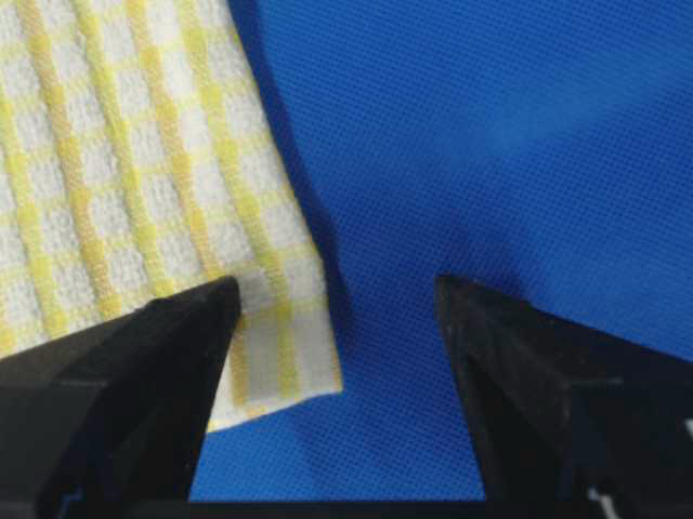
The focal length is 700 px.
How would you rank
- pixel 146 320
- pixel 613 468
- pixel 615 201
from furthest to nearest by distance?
1. pixel 615 201
2. pixel 146 320
3. pixel 613 468

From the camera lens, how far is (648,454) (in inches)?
3.06

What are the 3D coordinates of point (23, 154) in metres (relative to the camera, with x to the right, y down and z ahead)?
(-0.074, -0.027, 0.164)

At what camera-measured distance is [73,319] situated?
0.16 metres

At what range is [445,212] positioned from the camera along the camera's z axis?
0.536ft

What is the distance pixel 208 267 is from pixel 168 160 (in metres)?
0.03

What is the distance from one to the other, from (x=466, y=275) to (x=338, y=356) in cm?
3.6

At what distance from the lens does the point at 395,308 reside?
16.5cm

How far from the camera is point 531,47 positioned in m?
0.16

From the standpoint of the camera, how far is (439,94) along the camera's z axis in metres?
0.16

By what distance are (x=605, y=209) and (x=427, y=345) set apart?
5.1 centimetres

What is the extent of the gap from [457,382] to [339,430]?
0.04 metres

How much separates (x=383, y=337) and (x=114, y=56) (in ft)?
0.30

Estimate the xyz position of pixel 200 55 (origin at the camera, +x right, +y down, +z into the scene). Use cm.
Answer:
(-3.2, -4.9, 16.1)

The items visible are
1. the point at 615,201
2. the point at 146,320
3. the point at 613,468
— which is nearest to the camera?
the point at 613,468

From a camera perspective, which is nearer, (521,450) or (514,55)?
(521,450)

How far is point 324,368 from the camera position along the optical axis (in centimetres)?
15.8

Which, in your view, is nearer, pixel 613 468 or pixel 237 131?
pixel 613 468

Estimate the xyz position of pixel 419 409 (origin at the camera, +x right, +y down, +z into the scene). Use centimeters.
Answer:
(1.8, 3.3, 16.5)

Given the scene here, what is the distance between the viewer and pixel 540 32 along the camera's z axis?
0.16 m

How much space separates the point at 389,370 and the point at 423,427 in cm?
1.6

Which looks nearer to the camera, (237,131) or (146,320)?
(146,320)

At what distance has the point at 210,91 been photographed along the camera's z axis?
0.527ft
